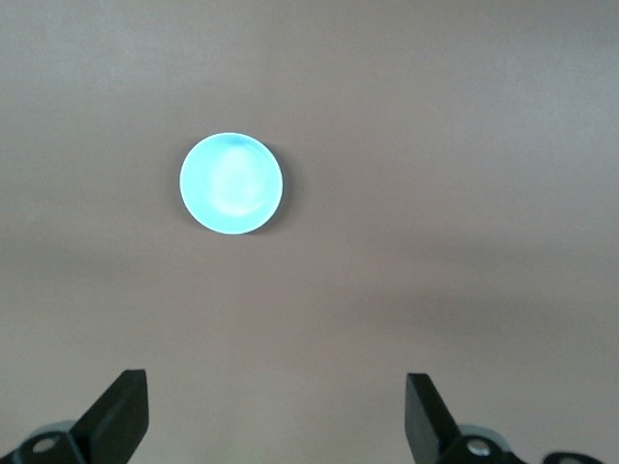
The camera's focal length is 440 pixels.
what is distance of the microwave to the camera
microwave not visible

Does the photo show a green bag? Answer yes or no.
no

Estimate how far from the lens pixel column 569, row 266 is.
58.5 cm

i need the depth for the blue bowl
55.2 cm

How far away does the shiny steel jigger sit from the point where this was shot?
not in this picture

